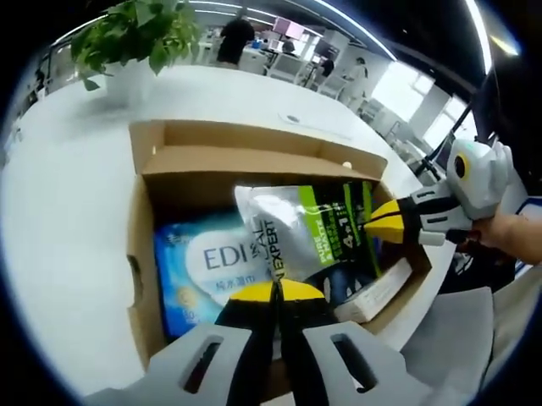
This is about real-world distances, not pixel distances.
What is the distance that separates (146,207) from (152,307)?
0.071m

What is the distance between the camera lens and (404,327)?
0.596 ft

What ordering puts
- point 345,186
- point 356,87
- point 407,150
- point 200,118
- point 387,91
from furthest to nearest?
point 387,91, point 356,87, point 407,150, point 200,118, point 345,186

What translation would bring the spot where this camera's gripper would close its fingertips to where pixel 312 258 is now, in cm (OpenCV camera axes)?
(3.1, -0.4, 1.7)

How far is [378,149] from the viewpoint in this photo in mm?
676

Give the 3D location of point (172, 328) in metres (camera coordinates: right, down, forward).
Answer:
(-0.076, 0.092, 0.088)

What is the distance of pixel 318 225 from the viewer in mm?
157

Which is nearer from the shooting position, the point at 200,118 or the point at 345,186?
the point at 345,186

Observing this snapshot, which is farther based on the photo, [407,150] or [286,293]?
[407,150]

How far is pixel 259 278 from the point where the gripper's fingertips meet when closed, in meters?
0.025

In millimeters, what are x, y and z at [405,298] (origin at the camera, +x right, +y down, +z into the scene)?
(130, 98, 128)

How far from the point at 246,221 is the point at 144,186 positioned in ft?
0.266

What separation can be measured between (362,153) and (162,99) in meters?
0.487

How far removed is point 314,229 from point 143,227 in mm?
135

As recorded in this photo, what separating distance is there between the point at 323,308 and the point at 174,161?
15.9 cm

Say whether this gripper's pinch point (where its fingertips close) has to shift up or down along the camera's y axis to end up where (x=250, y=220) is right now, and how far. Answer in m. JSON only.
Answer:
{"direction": "up", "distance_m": 0.038}

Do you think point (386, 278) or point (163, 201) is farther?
point (386, 278)

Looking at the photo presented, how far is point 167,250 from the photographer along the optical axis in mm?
127

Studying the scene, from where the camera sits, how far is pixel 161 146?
196 mm

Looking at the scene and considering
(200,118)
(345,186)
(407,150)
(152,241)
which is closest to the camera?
(152,241)

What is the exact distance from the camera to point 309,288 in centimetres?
9.2

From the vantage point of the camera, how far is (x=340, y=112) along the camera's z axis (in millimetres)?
814

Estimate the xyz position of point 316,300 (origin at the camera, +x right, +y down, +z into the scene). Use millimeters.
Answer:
(20, 51, 80)

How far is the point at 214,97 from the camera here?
1.390 ft

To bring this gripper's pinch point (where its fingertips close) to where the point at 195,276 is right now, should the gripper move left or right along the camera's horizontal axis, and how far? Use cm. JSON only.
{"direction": "left", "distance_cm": 6.4}

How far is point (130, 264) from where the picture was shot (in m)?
0.071

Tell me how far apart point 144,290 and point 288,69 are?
9.522 feet
